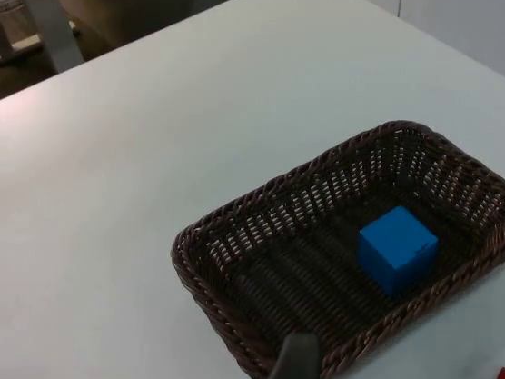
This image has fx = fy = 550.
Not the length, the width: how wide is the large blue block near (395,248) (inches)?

roughly 2.7 inches

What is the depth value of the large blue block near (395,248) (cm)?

roughly 47.9 centimeters

